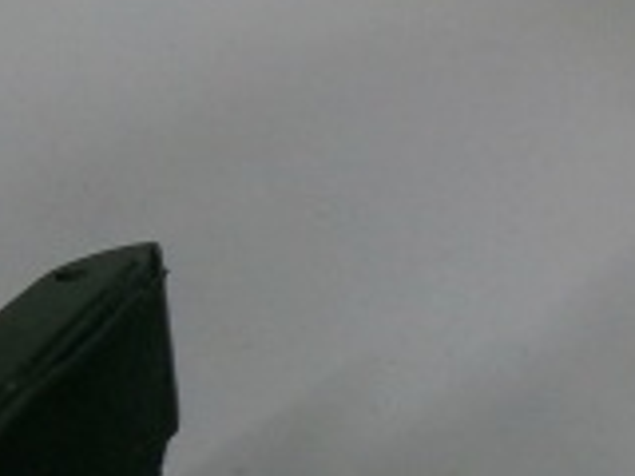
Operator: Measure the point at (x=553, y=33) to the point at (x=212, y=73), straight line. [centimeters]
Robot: I get 7.0 cm.
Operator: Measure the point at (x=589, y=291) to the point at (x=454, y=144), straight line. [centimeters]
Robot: I get 3.8 cm.
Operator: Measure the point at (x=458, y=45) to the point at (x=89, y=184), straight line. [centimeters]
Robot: I get 7.6 cm.
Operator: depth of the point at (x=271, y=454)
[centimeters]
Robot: Approximately 13.0 cm.
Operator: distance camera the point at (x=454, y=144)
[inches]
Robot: Depth: 6.3 in.
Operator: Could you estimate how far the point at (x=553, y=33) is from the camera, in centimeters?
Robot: Depth: 17.6 cm.
